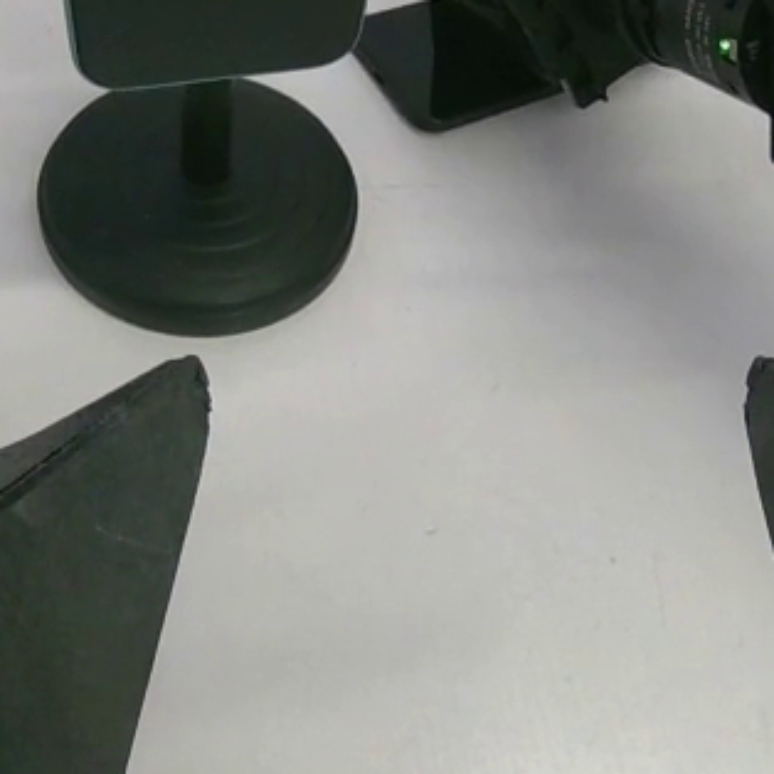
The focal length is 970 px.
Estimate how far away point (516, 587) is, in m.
0.305
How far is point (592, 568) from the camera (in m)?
0.315
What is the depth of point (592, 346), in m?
0.365
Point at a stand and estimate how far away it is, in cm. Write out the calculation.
Pixel: (198, 205)
Edge pixels: (42, 229), (355, 193)
Size in pixels = sqrt((355 - 42)^2 + (229 - 193)^2) = 315 px
True size: about 10.8 cm
Depth = focal length * true size / size in pixels = 970 * 10.8 / 315 = 33.3 cm
